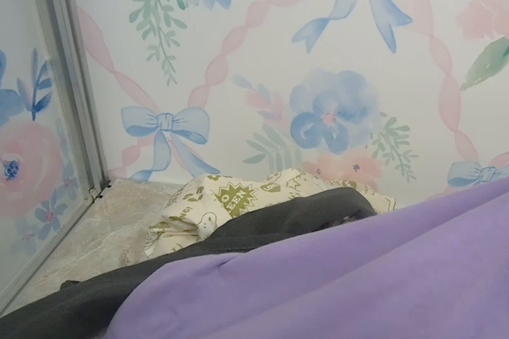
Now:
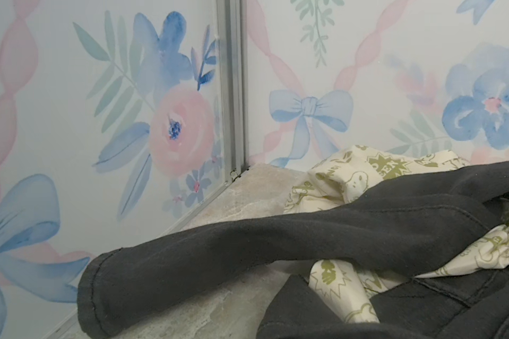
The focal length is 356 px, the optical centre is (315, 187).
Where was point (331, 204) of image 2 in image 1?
[189, 239]
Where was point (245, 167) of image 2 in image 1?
[105, 184]
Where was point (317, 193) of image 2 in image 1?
[174, 230]
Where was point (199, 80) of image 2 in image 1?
[33, 109]
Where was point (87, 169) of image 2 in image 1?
out of view
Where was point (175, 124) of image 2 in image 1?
[11, 164]
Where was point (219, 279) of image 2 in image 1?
[82, 337]
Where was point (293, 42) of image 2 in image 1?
[139, 61]
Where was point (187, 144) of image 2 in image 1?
[30, 178]
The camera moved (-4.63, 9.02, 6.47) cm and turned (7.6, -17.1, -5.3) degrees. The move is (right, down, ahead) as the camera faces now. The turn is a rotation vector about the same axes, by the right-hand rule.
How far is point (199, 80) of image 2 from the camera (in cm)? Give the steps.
In image 1: (33, 109)
Lens distortion: small, but non-square pixels can throw off triangulation
Estimated depth ~ 51.9 cm
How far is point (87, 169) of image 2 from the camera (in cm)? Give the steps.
In image 1: out of view, so can't triangulate
Estimated depth ~ 36.2 cm
